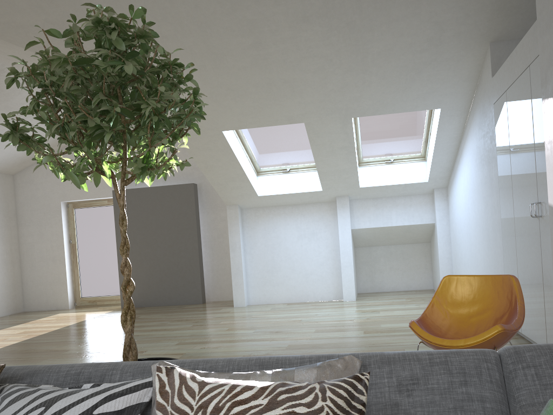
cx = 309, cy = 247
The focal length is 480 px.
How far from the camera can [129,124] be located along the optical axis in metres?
2.24

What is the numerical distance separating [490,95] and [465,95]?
0.69 meters

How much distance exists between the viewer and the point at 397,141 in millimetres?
7022

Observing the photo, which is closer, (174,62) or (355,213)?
(174,62)

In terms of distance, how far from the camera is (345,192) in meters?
7.67

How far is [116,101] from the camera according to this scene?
5.73 feet

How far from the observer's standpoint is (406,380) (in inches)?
54.4

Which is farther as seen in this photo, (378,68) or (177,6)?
(378,68)

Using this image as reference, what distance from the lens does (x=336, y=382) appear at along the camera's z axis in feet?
3.81

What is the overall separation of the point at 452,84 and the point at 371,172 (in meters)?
2.39

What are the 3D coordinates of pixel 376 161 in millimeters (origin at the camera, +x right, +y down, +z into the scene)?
(1040, -1336, 7499)

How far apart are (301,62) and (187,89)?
3.16 m

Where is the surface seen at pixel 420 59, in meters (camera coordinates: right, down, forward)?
(1.14, -1.92, 4.91)

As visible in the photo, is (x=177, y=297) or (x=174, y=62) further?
(x=177, y=297)

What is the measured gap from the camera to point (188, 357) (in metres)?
4.58

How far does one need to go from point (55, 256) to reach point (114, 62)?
9.15 m

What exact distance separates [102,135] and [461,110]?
4.89 metres

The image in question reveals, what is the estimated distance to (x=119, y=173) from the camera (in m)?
2.12

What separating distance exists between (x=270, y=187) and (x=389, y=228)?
6.76 ft

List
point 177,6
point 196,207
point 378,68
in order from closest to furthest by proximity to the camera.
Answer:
point 177,6, point 378,68, point 196,207

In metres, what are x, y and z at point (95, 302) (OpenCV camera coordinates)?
(-4.33, 1.12, 9.70)

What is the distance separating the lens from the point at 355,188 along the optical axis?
298 inches

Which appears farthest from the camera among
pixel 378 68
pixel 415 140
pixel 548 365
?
pixel 415 140
